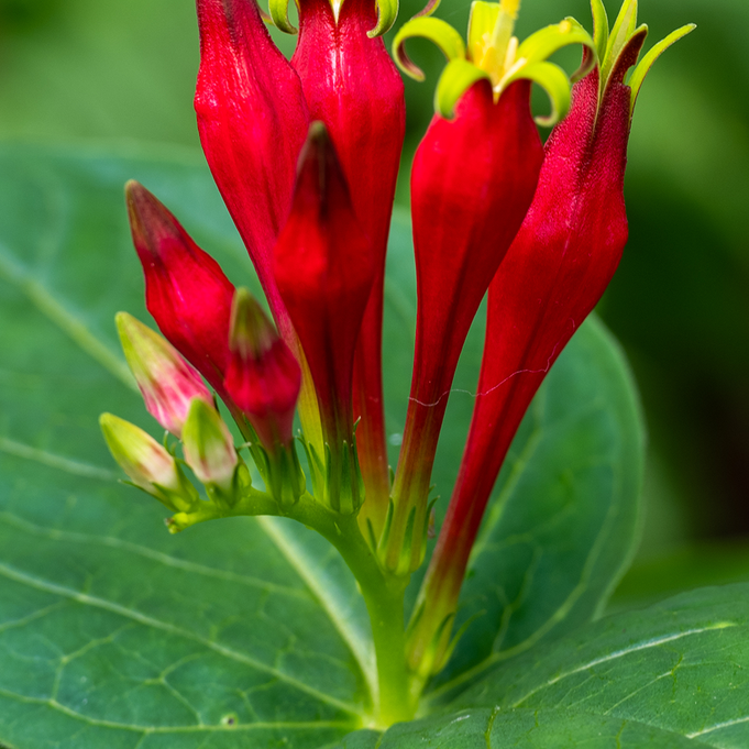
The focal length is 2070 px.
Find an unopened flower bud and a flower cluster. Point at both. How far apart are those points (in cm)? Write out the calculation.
Unopened flower bud: pixel (180, 284), depth: about 12.4 cm
Flower cluster: pixel (334, 265), depth: about 12.1 cm
Difference in the image plane: about 0.9 cm
Depth difference = 12.4 - 12.1 = 0.3 cm
Total distance = sqrt(difference in the image plane^2 + depth difference^2) = sqrt(0.9^2 + 0.3^2) = 0.9 cm
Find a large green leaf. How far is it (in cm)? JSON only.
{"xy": [53, 510], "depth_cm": 14.6}
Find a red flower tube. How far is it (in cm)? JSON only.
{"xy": [538, 303], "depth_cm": 13.0}
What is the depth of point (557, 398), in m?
0.156
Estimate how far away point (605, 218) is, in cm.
12.8
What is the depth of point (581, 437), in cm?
15.3
